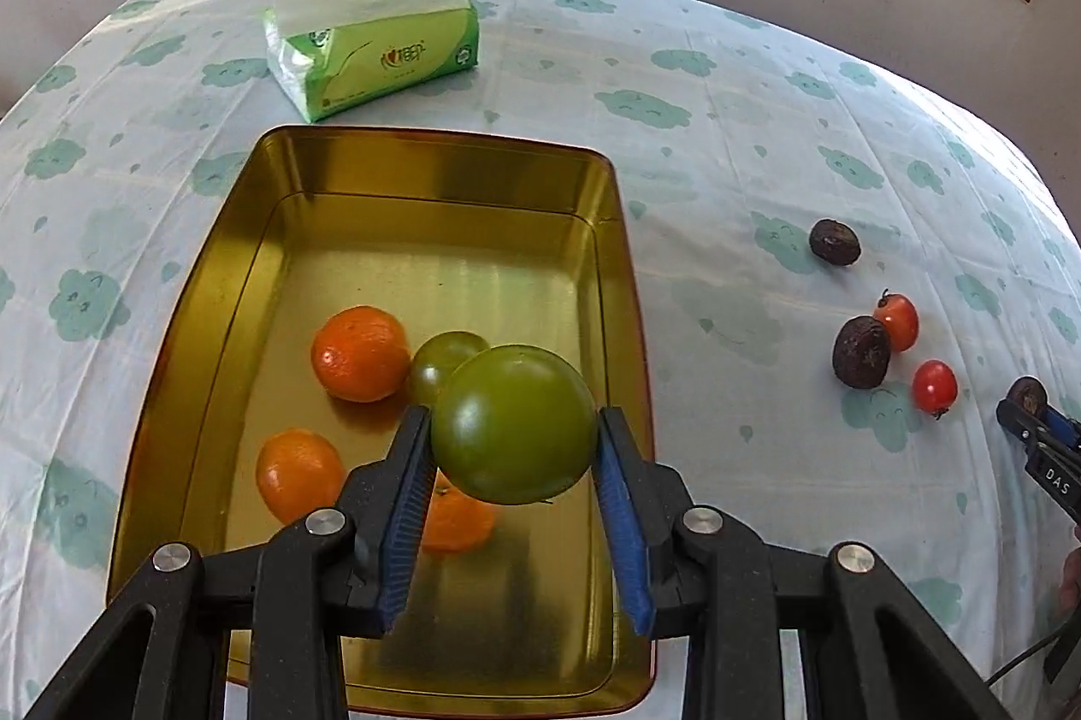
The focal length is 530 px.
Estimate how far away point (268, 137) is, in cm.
23.2
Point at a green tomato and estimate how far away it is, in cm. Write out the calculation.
Position in the image: (516, 433)
Endpoints: (432, 424), (595, 424)
Apparent size = 595 - 432 = 163 px
True size ≈ 3.4 cm
Depth = focal length × true size / apparent size = 530 × 3.4 / 163 = 11.1 cm
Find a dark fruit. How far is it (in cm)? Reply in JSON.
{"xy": [862, 340], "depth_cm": 23.3}
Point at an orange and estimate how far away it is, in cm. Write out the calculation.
Position in the image: (358, 356)
Endpoints: (347, 308), (371, 401)
Apparent size = √((371 - 347)² + (401 - 308)²) = 96 px
True size ≈ 3.8 cm
Depth = focal length × true size / apparent size = 530 × 3.8 / 96 = 21.0 cm
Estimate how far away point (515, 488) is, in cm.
10.3
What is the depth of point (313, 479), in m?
0.17
